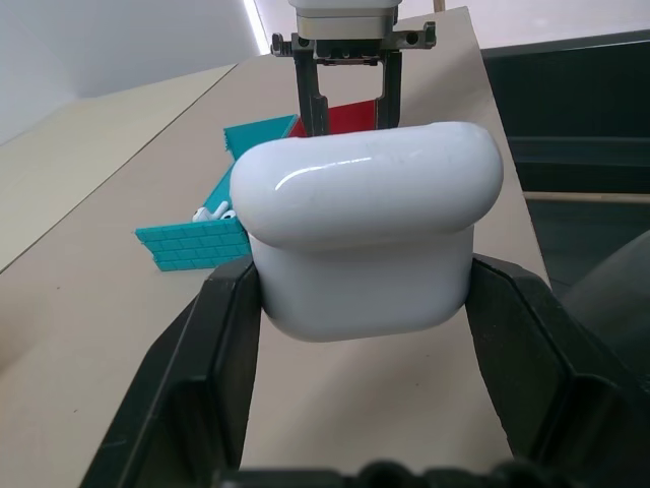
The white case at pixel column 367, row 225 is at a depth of 7.2 cm.
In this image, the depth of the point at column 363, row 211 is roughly 7.1 cm.
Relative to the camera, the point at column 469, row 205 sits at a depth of 7.2 cm.
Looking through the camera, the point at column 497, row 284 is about 8.1 cm away.
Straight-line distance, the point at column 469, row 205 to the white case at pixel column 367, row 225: 1.9 cm.
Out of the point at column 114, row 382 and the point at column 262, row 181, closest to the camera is the point at column 262, row 181.
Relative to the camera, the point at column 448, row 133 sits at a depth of 7.4 cm.
